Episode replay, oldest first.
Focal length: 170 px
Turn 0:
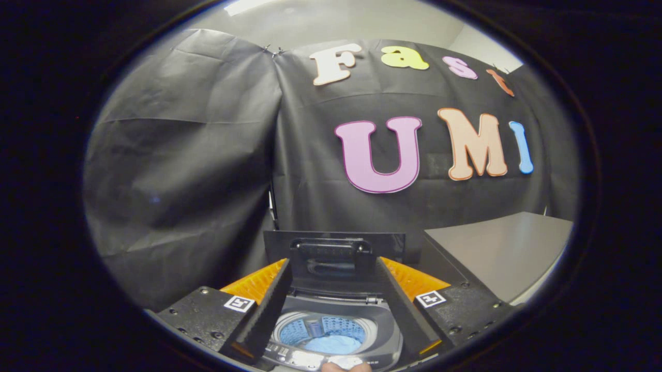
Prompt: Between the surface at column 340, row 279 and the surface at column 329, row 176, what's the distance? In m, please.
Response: 0.380 m.

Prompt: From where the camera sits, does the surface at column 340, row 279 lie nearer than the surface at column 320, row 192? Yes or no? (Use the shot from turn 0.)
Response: Yes.

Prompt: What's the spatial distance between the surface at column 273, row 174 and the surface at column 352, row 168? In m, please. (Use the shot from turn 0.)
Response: 0.280 m.

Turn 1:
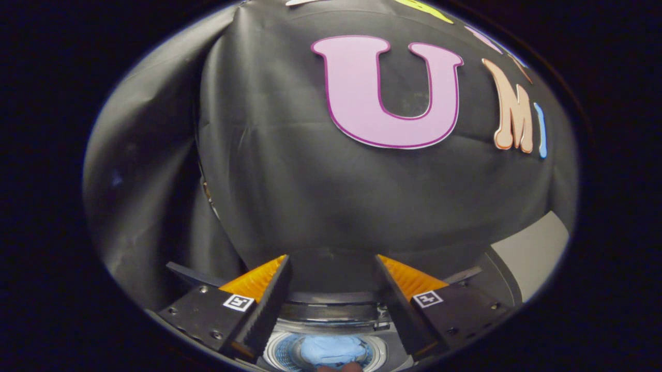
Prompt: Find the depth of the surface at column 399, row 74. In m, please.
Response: 0.209 m.

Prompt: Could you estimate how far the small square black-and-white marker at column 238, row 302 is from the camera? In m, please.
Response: 0.060 m.

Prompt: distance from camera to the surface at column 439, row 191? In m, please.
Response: 0.309 m.

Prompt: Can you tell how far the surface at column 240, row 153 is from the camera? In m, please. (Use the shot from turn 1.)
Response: 0.271 m.

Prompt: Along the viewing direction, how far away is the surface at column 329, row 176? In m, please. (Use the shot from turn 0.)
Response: 0.584 m.

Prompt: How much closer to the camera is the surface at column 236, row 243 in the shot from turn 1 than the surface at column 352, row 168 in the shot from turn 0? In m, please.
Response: 0.237 m.

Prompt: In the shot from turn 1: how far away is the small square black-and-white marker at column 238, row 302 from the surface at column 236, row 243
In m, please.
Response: 0.325 m.

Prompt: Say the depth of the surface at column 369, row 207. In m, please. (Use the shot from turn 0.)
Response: 0.556 m.

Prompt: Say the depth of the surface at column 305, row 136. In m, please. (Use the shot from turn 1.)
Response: 0.279 m.

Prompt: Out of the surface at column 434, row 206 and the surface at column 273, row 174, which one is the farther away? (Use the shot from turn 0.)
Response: The surface at column 273, row 174.

